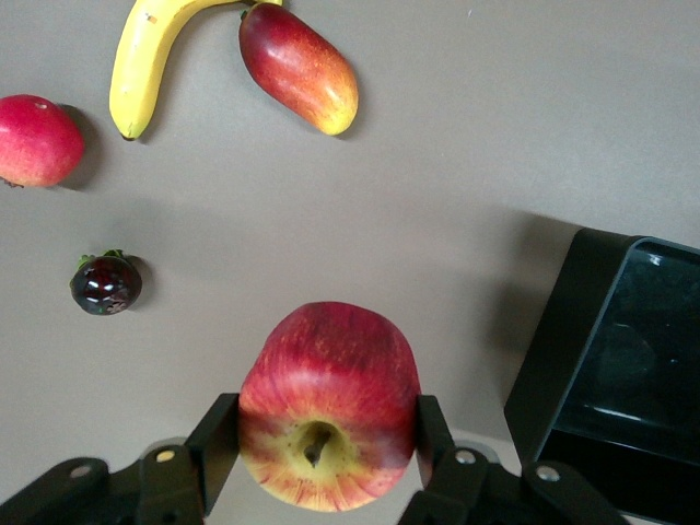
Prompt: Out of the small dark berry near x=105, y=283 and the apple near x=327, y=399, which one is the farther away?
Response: the small dark berry

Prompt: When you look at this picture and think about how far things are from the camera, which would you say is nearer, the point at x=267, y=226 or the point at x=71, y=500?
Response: the point at x=71, y=500

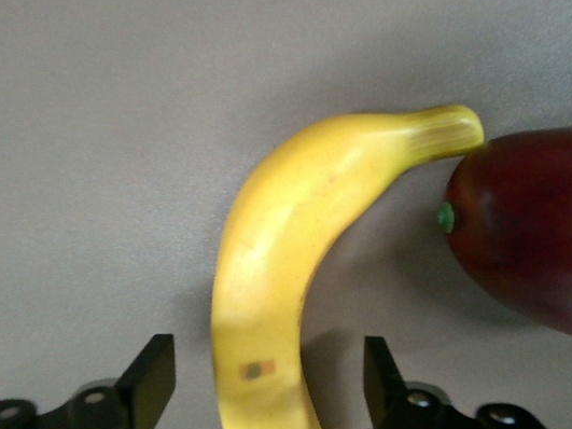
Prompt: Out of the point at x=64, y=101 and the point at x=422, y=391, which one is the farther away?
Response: the point at x=64, y=101

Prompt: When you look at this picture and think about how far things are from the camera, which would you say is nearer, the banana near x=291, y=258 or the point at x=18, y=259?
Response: the banana near x=291, y=258

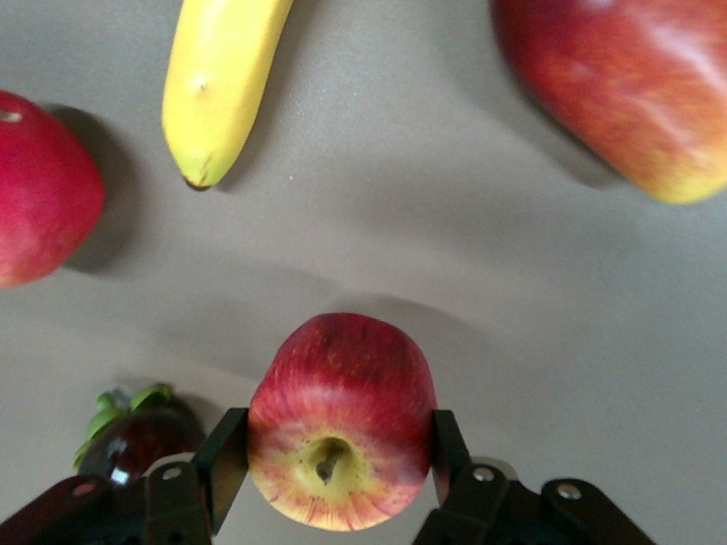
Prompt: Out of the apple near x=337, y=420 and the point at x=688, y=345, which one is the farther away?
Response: the point at x=688, y=345

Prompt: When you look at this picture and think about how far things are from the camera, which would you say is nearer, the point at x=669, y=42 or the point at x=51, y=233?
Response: the point at x=669, y=42

